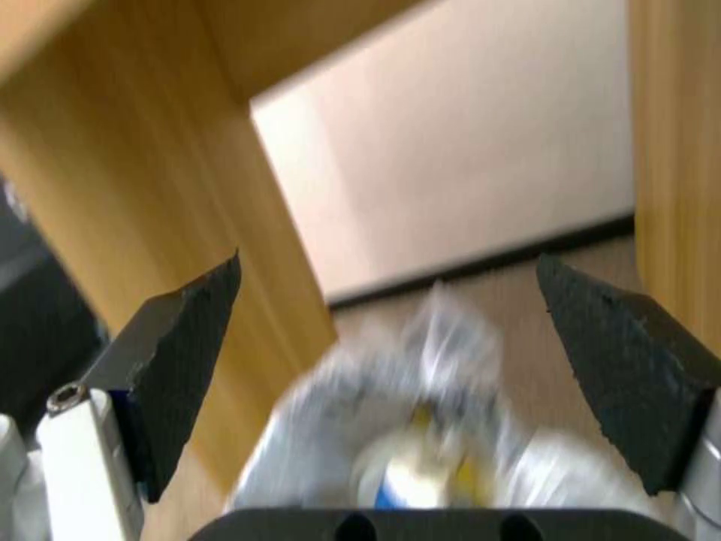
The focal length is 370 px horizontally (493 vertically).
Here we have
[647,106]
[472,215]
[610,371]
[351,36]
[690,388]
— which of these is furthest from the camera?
[472,215]

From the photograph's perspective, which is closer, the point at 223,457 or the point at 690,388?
the point at 690,388

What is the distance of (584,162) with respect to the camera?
0.817 m

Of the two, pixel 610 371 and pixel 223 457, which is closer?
pixel 610 371

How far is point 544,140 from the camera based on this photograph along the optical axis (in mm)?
814

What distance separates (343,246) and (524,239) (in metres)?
0.477

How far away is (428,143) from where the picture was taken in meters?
0.867

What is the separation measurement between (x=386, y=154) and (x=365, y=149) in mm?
53

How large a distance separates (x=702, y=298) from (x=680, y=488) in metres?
0.646

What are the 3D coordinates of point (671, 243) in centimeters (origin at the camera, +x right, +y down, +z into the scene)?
(53.0, -3.0, 61.4)

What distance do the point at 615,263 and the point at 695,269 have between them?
31.4cm

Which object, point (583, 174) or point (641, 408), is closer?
point (641, 408)

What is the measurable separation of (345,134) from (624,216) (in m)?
0.680

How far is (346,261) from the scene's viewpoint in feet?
3.437

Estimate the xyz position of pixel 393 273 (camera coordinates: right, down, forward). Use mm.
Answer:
(89, 13, 1032)

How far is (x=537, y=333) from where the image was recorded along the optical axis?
2.663 feet

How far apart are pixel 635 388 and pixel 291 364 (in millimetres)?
593

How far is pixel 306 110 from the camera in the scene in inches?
35.12

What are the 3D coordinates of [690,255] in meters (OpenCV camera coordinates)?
(0.507, -0.013, 0.553)

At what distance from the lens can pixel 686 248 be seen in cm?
56.1

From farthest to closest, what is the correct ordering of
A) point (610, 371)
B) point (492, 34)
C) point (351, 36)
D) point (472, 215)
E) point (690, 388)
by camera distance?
1. point (472, 215)
2. point (492, 34)
3. point (351, 36)
4. point (610, 371)
5. point (690, 388)

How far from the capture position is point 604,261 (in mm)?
860

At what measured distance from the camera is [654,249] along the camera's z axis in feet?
2.276
